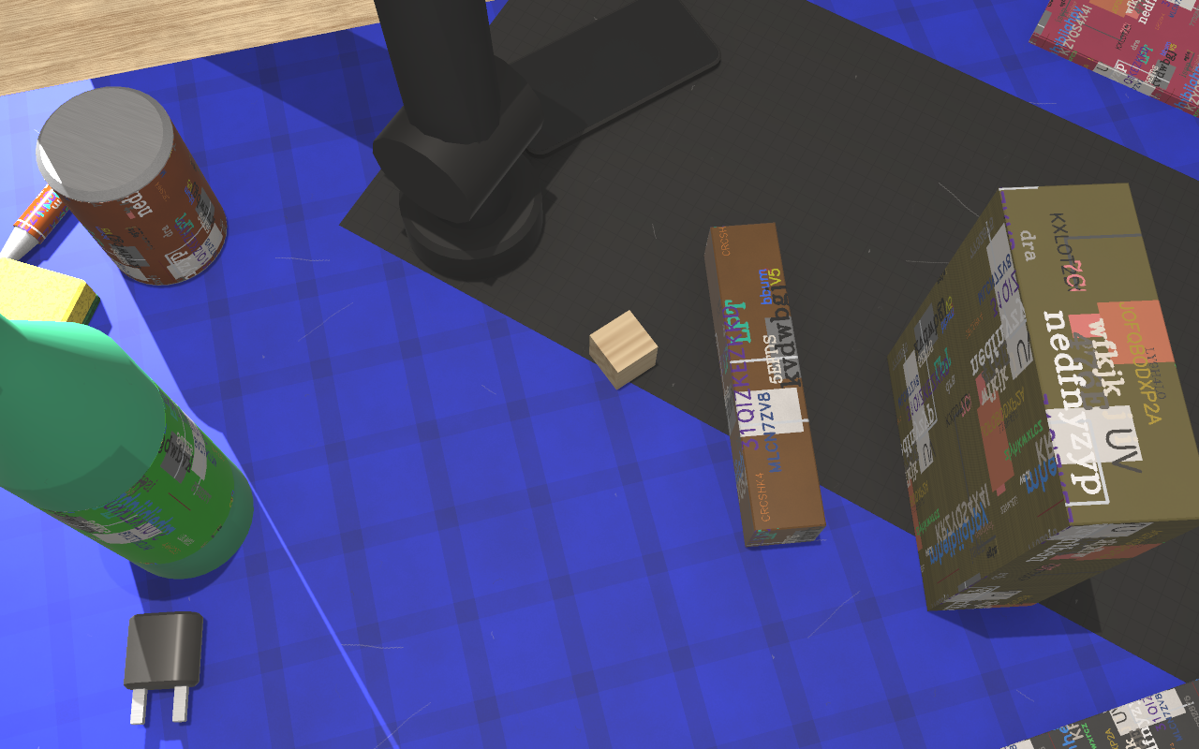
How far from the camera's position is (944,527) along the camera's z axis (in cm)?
60.2

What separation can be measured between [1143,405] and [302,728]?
44.8 centimetres

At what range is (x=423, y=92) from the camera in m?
0.559

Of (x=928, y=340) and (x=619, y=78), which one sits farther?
(x=619, y=78)

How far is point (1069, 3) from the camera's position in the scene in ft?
2.575

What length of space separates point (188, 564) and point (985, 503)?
417 millimetres

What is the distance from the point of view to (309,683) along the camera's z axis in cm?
61.9

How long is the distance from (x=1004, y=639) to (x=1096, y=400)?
21.4cm

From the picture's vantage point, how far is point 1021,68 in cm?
77.5

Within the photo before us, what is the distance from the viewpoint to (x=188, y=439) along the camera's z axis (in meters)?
0.547

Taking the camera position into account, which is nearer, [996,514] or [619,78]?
[996,514]

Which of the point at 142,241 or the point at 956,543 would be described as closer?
the point at 956,543

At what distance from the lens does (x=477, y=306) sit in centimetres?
70.3

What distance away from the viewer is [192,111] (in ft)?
2.468

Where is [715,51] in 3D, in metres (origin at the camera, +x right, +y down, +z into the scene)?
(0.078, -0.219, 0.766)

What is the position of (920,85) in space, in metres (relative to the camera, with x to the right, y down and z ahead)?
(0.218, -0.196, 0.769)

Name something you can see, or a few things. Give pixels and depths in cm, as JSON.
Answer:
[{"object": "box", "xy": [1042, 403], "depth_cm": 47.3}, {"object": "block", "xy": [623, 349], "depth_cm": 66.3}]

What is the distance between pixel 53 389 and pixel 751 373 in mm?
364
